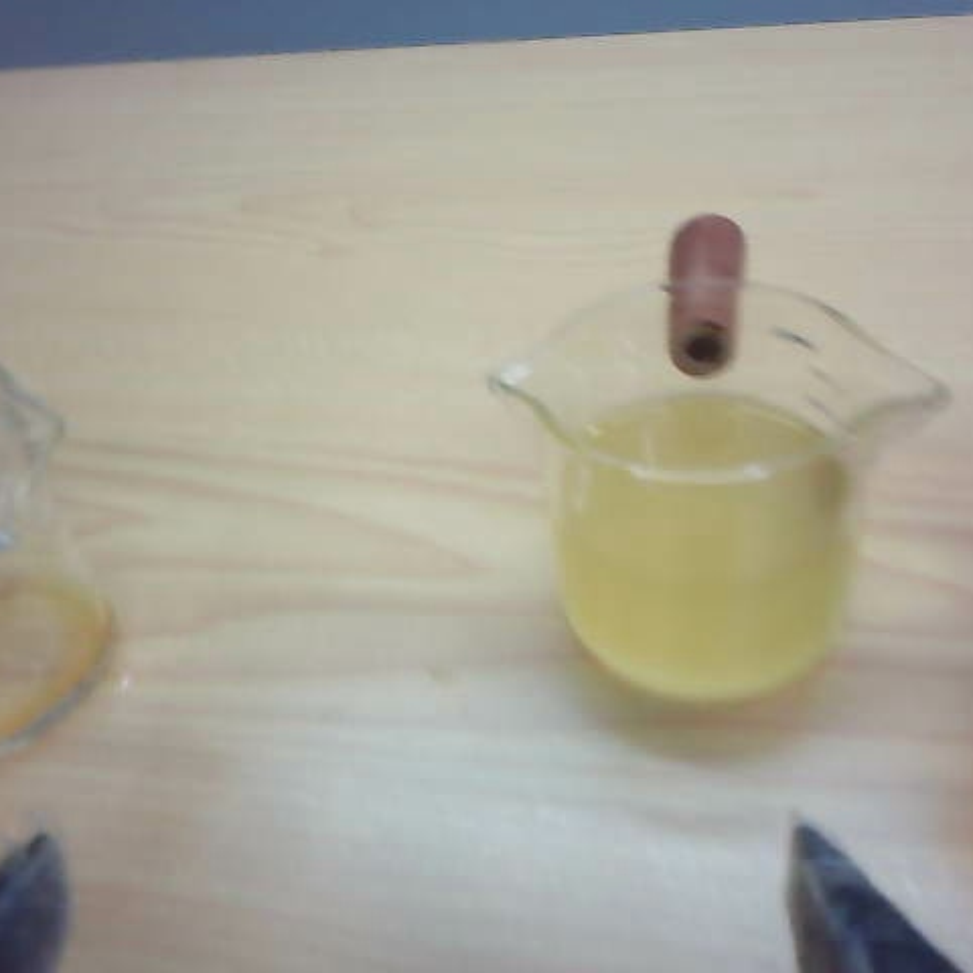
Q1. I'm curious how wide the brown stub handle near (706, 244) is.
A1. 0.6 inches

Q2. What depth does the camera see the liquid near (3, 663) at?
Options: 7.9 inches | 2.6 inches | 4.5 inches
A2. 7.9 inches

